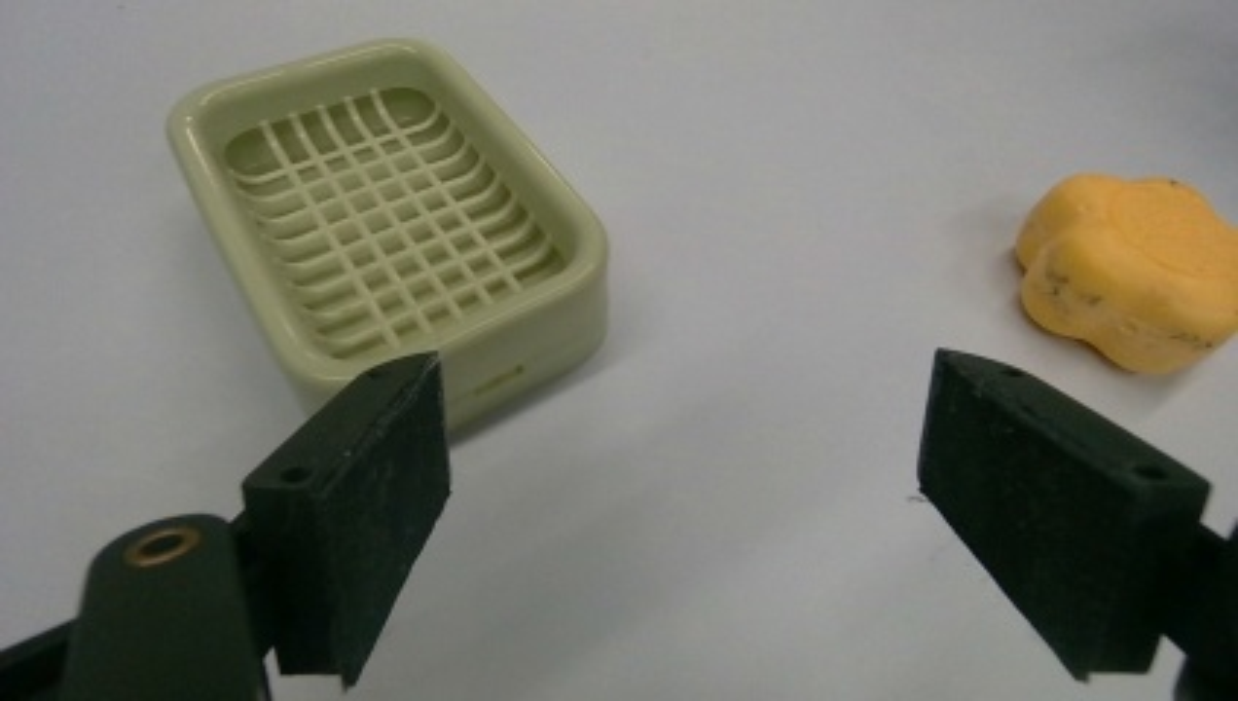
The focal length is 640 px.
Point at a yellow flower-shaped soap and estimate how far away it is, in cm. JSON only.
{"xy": [1128, 243], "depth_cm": 17.8}
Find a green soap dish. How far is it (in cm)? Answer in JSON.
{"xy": [410, 240], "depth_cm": 17.7}
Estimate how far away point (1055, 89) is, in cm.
28.7
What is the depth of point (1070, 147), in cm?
26.2
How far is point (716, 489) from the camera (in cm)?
16.2
